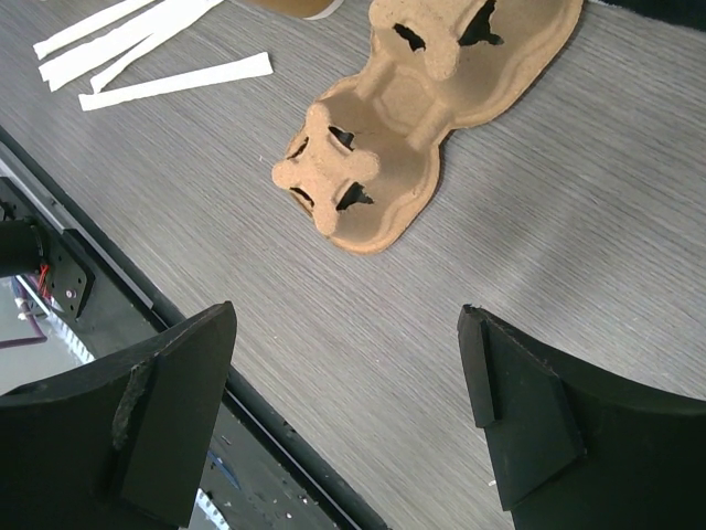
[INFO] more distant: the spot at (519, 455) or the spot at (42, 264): spot at (42, 264)
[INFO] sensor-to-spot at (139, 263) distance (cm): 42.9
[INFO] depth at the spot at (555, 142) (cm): 23.6
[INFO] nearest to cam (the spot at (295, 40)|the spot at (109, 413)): spot at (109, 413)
